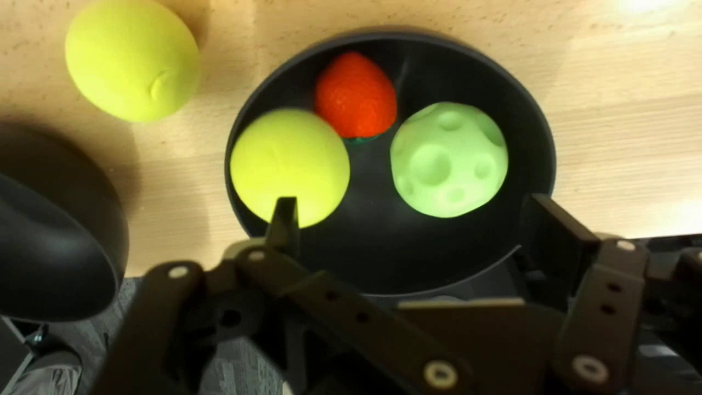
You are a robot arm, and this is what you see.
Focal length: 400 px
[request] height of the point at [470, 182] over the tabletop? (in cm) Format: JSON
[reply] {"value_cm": 6.2}
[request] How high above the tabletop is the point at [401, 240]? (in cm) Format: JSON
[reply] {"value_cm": 2.7}
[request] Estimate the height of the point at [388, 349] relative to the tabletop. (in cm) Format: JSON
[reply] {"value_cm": 19.0}
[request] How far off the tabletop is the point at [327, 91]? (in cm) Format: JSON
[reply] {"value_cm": 3.7}
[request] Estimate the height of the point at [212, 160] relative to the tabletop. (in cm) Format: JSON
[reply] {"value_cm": 0.0}
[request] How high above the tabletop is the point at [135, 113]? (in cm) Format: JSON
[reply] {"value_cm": 5.5}
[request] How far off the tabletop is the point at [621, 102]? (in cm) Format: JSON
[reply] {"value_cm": 0.0}
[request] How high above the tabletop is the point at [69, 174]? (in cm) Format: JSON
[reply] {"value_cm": 3.9}
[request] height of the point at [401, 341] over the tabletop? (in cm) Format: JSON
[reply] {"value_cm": 18.8}
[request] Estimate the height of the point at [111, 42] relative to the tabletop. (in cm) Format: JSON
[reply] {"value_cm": 5.2}
